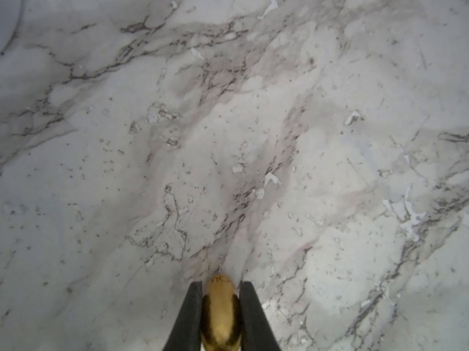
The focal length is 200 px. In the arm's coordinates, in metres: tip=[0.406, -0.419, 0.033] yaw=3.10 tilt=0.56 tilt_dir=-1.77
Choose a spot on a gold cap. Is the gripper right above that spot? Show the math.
Gold cap: pixel (220, 307)
Spot straight below the gripper: (216, 290)
Offset right in the picture ≈ -0.001 m
Offset up in the picture ≈ 0.002 m
Picture right, in the arm's axes = (cos(yaw), sin(yaw)) = (cos(3.10), sin(3.10)) = (-0.999, 0.042)
Picture up, in the arm's axes = (-sin(yaw), cos(yaw)) = (-0.042, -0.999)
Move = offset right · picture right + offset up · picture up = -0.001 · (-0.999, 0.042) + 0.002 · (-0.042, -0.999) = (0.001, -0.002) m
New position = tip + move = (0.406, -0.419) + (0.001, -0.002) = (0.407, -0.421) m
Distance to move = √(0.001² + (-0.002)²) = 0.002 m
Lined up (within 0.02 m)? 0.002 < 0.02, so yes
